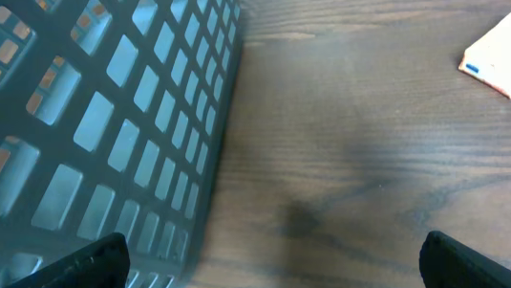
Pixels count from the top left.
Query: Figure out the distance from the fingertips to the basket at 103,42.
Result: 4.5in
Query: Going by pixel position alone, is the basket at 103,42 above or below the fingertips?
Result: above
